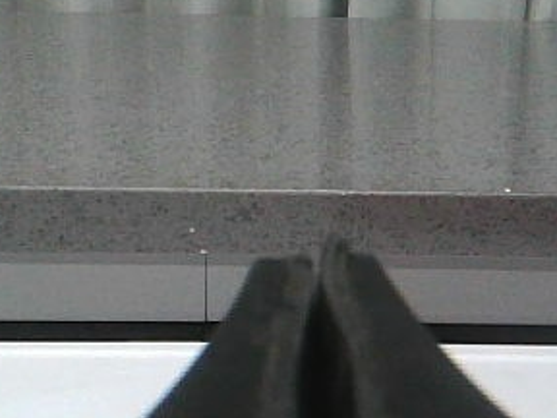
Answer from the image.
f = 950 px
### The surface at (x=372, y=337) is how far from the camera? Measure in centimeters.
10.0 centimeters.

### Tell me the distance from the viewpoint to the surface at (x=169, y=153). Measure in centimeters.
62.3 centimeters.

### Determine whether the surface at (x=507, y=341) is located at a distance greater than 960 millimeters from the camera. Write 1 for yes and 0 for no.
0

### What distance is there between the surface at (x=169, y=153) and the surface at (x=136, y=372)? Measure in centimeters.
14.2 centimeters.

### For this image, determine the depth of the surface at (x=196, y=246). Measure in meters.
0.573 meters.

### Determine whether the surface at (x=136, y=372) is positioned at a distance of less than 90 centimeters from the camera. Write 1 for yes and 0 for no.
1

